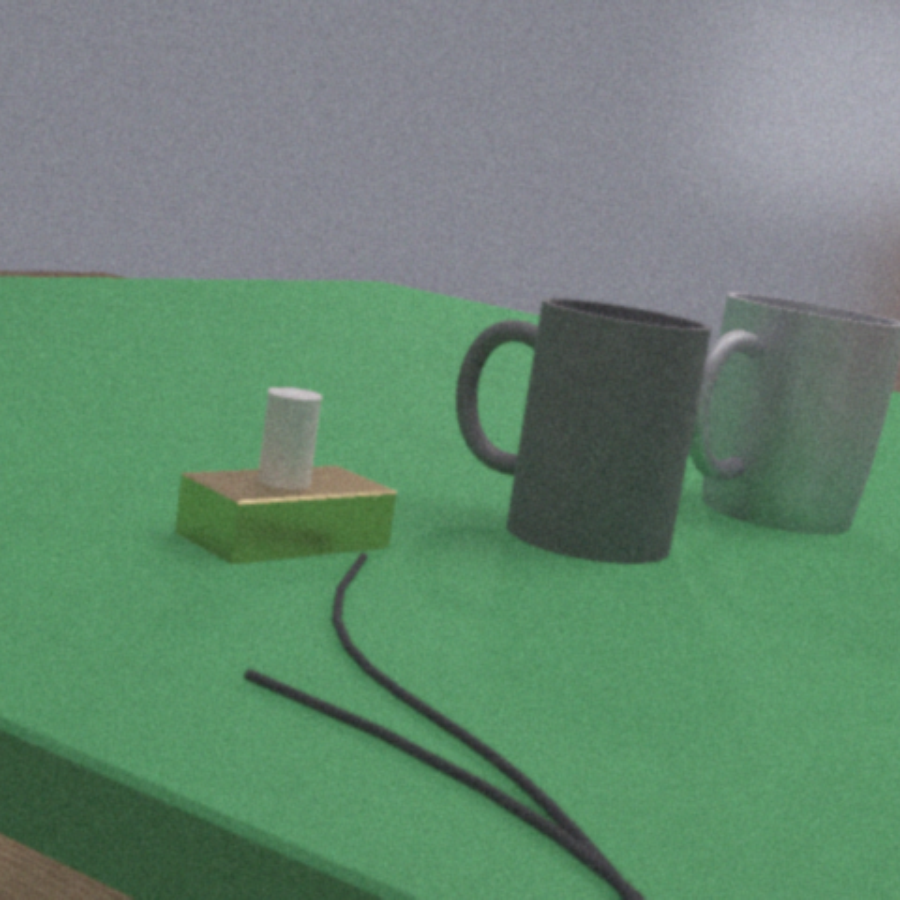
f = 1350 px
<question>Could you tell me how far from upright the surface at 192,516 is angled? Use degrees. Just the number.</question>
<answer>0</answer>
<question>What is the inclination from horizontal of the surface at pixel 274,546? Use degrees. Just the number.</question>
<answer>90</answer>
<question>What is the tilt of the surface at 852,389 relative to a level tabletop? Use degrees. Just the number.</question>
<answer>89</answer>
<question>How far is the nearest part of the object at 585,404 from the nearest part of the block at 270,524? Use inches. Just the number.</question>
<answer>2.5</answer>
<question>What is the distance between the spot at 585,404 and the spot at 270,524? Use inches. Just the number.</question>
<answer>5.3</answer>
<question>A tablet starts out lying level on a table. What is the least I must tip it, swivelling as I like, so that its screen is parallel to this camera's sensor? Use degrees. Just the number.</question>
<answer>78</answer>
